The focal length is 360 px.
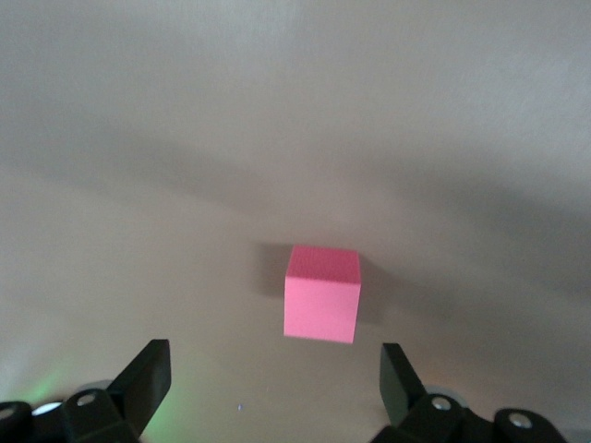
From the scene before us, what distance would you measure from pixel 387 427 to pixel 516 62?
0.277 metres

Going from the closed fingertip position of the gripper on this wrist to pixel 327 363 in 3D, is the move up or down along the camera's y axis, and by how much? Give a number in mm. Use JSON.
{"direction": "down", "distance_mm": 90}

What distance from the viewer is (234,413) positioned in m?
0.446

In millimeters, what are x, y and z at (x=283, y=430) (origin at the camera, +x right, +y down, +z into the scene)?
(-19, 259, 448)

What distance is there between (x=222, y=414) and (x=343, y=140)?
1.215ft

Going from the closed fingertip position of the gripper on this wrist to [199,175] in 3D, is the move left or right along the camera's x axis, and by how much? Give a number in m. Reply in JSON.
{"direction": "left", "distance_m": 0.079}

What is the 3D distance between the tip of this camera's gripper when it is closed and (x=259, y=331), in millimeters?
232

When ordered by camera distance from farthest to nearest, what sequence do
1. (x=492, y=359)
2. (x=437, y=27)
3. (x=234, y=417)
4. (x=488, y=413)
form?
(x=234, y=417), (x=488, y=413), (x=492, y=359), (x=437, y=27)

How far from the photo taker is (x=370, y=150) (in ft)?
0.973

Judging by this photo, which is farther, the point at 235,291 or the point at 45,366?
the point at 45,366

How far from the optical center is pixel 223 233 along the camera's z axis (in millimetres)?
344

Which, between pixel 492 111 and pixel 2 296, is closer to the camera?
pixel 492 111

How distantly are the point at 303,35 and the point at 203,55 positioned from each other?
8.0 cm

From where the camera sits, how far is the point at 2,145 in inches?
13.10

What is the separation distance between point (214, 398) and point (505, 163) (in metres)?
0.407

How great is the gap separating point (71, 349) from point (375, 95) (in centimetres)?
45.0

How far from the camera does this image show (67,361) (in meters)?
0.443

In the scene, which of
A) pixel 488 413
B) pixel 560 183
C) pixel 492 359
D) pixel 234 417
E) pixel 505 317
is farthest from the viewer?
pixel 234 417

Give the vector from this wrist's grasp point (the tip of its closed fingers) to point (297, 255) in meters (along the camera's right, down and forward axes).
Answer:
(0.010, -0.035, 0.159)

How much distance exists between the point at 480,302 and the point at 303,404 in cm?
23.5

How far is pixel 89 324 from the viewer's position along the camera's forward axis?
41.4 cm

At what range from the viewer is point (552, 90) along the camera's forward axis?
263 mm

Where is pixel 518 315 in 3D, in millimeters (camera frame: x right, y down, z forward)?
(213, 87, 343)

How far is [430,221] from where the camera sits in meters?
0.315

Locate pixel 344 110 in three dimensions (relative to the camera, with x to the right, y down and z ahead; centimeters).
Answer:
(3.7, -9.2, 28.6)

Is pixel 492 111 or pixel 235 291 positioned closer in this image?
pixel 492 111

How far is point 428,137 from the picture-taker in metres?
0.287
